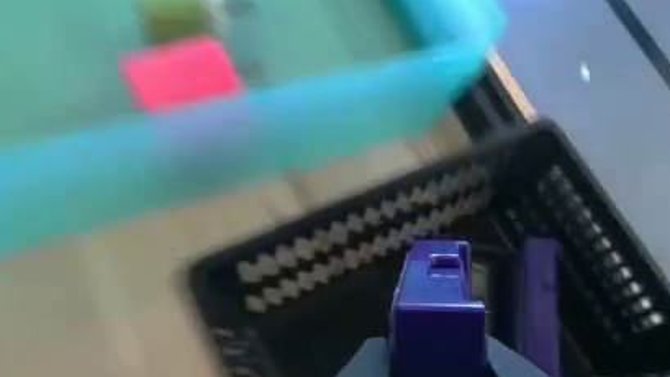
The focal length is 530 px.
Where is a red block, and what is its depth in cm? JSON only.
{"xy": [181, 72], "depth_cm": 21.2}
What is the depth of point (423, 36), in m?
0.272
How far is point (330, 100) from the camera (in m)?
0.201
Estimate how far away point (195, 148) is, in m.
0.193
